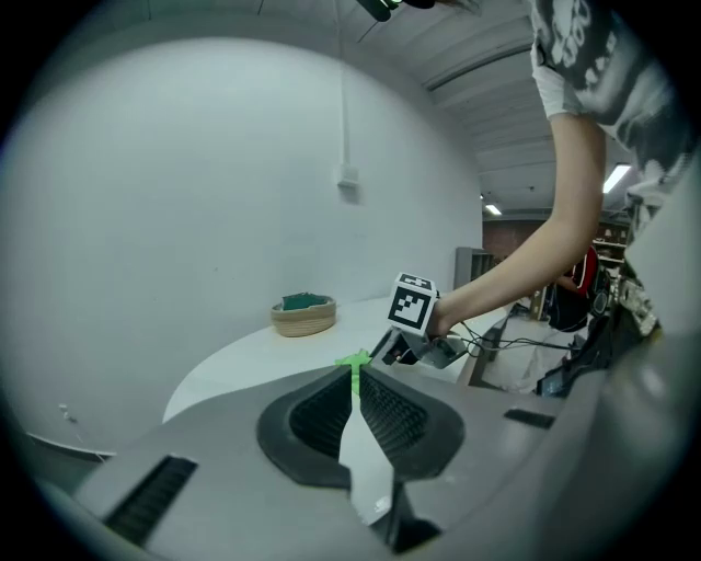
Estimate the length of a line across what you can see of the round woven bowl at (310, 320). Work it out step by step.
Actual size ≈ 20.4 cm
Edges: (272, 322), (335, 313)
Size in pixels = √((335 − 272)² + (322 − 313)²) = 64 px
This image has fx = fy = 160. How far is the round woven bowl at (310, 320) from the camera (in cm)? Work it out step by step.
Distance from the camera = focal length × actual size ÷ size in pixels = 160 × 20.4 ÷ 64 = 51.0 cm
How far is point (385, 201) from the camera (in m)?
0.817
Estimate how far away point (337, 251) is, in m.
0.712
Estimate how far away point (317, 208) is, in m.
0.637
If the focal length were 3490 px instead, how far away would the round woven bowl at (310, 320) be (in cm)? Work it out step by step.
Distance from the camera = focal length × actual size ÷ size in pixels = 3490 × 20.4 ÷ 64 = 1112.4 cm
